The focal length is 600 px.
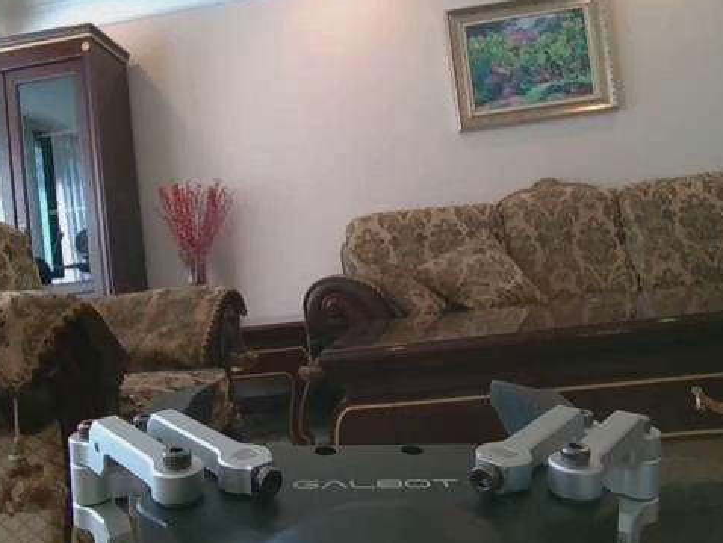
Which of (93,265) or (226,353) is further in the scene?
(93,265)

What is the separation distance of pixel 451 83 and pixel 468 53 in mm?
181

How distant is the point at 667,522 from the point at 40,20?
3888 mm

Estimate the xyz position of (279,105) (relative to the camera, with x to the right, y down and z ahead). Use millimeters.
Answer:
(-461, -931, 3290)

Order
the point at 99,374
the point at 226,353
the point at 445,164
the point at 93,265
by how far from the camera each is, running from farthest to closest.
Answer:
1. the point at 445,164
2. the point at 93,265
3. the point at 226,353
4. the point at 99,374

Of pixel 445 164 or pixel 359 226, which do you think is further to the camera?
pixel 445 164

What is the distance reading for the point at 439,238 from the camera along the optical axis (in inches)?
113.19

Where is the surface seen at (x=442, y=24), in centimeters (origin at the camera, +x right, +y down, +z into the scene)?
(43.7, -133.9, 322.5)

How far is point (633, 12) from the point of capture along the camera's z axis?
3143mm

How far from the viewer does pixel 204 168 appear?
3.318 meters

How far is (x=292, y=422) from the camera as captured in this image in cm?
239.5

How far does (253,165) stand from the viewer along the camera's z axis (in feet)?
10.811

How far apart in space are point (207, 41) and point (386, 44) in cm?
102.1

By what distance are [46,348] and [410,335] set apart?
2.258ft

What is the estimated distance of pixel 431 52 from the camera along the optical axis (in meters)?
3.226

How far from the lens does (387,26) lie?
324.9cm

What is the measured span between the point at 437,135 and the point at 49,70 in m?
2.064

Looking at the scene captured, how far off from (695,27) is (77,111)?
125.95 inches

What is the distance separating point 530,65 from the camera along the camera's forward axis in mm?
3174

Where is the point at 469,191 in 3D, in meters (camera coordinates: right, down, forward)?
(0.572, -0.427, 3.199)

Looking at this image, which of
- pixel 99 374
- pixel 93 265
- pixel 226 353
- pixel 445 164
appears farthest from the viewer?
pixel 445 164

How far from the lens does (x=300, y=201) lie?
3269 mm

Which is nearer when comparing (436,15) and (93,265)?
(93,265)
